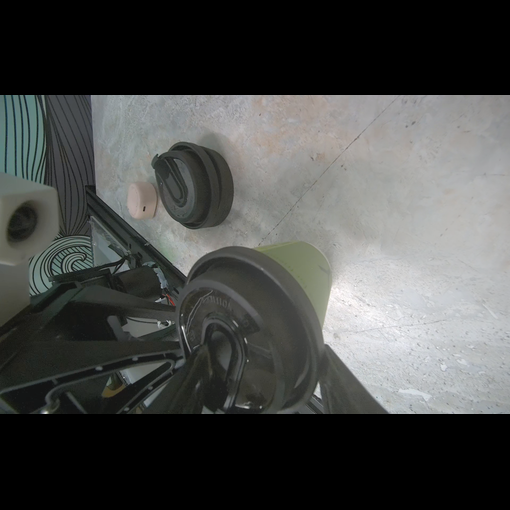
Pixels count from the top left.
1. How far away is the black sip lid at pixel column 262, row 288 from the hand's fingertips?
~4.1 cm
